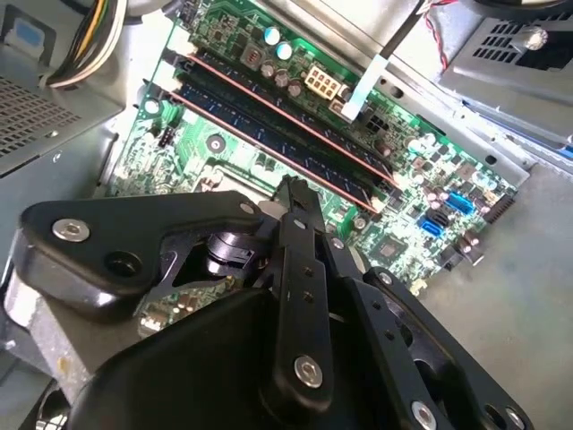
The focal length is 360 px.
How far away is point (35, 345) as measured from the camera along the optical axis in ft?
0.232

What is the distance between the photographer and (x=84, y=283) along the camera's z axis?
62 mm

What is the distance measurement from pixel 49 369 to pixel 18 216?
112 mm

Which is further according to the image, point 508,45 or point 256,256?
point 508,45

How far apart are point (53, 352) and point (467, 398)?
0.087 metres

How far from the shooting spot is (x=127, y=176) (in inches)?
9.33

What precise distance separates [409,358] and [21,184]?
0.503 ft

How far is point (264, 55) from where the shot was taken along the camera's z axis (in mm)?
196

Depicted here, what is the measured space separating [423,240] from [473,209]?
0.134ft

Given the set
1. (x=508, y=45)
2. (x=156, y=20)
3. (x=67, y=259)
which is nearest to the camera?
(x=67, y=259)

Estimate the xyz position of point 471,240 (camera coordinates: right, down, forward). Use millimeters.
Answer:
(134, 19, 254)

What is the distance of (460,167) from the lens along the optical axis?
0.775ft

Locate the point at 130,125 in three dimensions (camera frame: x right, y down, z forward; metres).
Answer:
(-0.100, -0.057, 0.226)

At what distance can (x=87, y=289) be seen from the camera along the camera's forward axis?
0.062 m

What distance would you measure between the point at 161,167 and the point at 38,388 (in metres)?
0.150

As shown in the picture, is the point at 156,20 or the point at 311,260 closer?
the point at 311,260

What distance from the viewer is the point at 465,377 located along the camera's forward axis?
85 millimetres

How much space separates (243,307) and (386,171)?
0.161 metres

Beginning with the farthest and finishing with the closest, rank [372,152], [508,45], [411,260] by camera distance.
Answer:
[411,260], [372,152], [508,45]

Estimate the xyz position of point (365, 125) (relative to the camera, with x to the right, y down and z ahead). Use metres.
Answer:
(0.050, -0.055, 0.220)

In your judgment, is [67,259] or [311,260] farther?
[311,260]

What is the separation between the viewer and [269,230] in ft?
0.385

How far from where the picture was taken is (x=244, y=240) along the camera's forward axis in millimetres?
107
